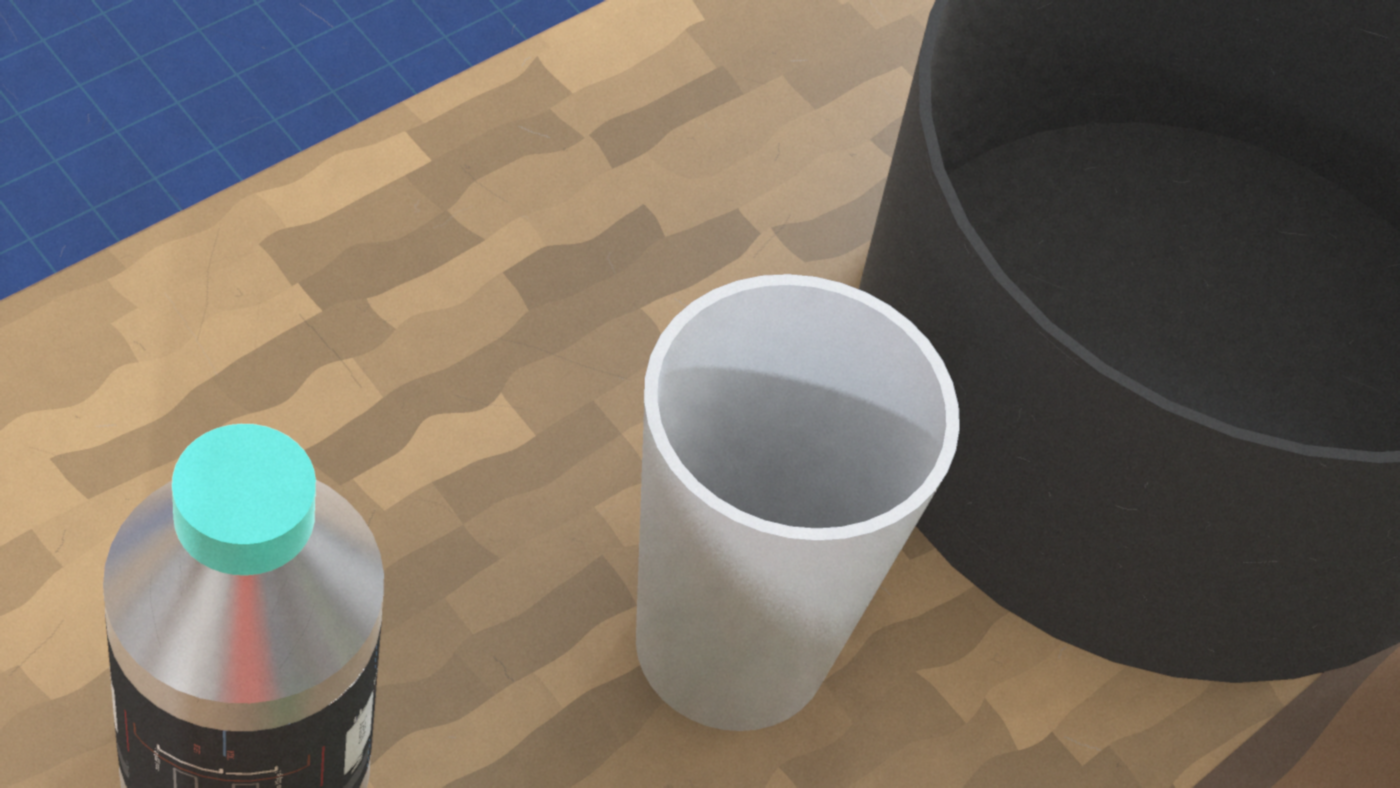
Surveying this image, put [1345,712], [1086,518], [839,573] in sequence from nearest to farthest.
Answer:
[839,573] < [1086,518] < [1345,712]

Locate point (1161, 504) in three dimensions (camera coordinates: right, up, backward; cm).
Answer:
(11.3, -2.7, -68.4)

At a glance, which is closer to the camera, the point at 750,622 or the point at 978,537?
the point at 750,622

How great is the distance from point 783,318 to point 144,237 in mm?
212

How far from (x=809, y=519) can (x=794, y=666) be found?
0.049 metres

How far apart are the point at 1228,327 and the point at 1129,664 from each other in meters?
0.119

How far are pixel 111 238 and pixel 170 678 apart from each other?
1.299 metres

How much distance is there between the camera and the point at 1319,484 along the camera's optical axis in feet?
2.174

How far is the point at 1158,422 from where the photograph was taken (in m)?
0.659

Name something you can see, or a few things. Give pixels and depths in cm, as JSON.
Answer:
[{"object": "bottle", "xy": [244, 624], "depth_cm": 59.9}]

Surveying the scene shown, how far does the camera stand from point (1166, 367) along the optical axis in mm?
801

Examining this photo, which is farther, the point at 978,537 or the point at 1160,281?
the point at 1160,281

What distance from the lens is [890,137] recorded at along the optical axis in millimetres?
842

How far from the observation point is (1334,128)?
0.834 m

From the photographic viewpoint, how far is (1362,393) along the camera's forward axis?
0.805 m

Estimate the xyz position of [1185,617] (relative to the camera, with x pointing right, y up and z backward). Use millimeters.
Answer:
(126, -58, -722)

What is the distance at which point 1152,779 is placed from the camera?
73.1cm

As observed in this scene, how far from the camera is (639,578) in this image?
0.700 m
